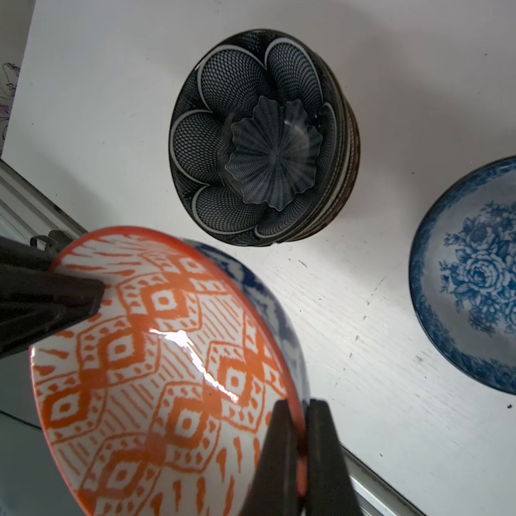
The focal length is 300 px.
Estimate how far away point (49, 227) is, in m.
0.411
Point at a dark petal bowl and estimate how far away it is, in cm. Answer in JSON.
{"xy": [263, 130], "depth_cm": 21.7}
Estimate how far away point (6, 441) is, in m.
0.484
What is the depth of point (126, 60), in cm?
34.8
